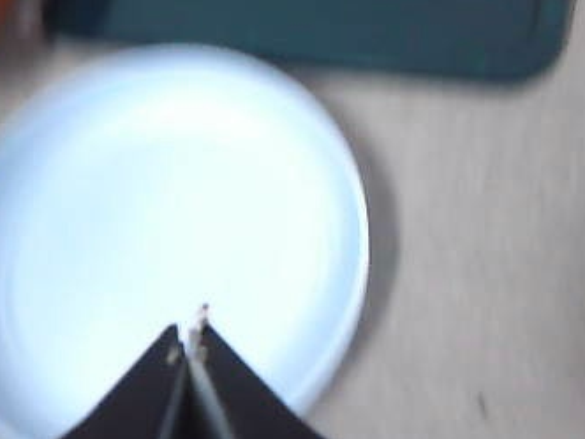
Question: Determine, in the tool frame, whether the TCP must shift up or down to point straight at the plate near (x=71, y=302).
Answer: Down.

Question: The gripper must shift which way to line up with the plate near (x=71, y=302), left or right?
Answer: Left.

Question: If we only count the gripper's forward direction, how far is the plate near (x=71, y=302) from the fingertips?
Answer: 22.6 centimeters.

